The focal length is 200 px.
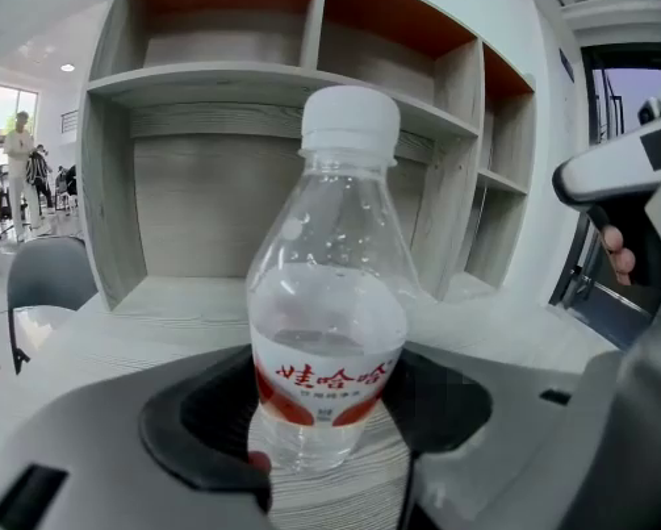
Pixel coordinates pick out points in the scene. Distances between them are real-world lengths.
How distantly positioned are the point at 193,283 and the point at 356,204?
412 millimetres

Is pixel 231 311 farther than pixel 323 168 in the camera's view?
Yes

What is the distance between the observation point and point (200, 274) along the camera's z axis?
370 millimetres

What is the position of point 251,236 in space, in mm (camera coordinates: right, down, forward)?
(-156, -56, 370)

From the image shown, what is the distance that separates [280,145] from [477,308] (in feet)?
1.725

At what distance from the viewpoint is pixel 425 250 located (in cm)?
43.2

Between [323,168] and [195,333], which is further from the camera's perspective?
[195,333]

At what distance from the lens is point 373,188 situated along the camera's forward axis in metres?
0.061

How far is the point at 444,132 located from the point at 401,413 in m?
0.419

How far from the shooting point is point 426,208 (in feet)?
1.365

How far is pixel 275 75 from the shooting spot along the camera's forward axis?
0.548 ft

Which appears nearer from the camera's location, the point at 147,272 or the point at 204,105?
the point at 204,105

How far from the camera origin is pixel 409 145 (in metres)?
0.359

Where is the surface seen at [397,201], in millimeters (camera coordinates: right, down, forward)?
(152, -141, 422)

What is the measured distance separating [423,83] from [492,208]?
0.383 metres

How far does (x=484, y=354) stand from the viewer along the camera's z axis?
0.259 m

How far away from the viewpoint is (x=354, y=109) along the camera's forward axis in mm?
51
